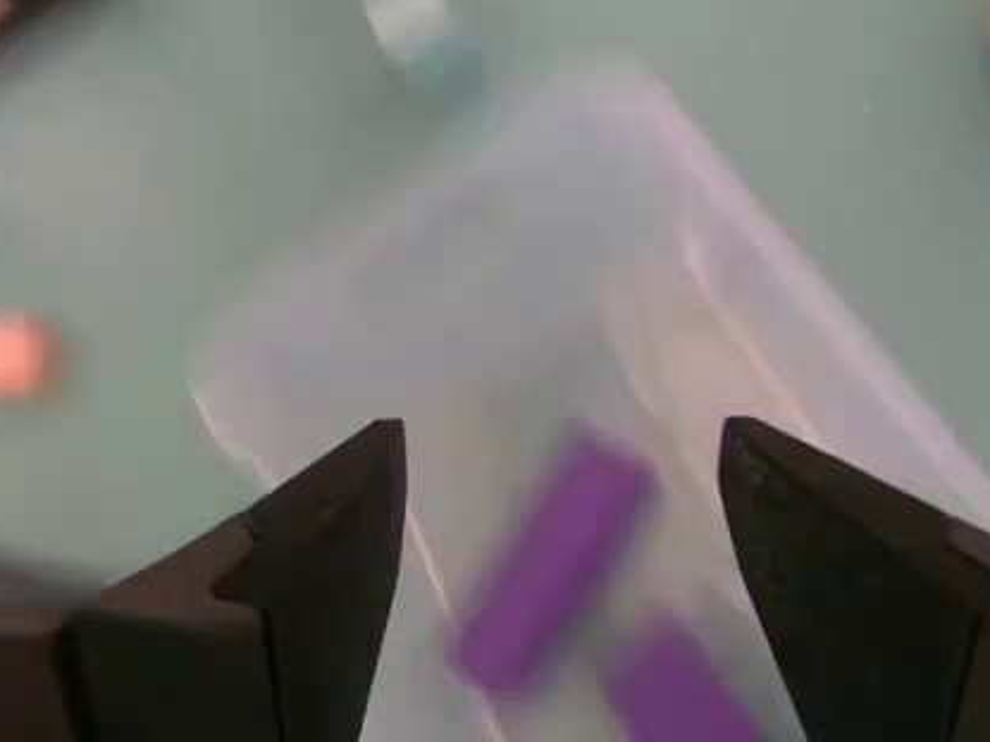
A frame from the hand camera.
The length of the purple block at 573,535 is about seven centimetres.
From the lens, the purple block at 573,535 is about twenty-one centimetres away.
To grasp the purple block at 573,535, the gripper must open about three centimetres.
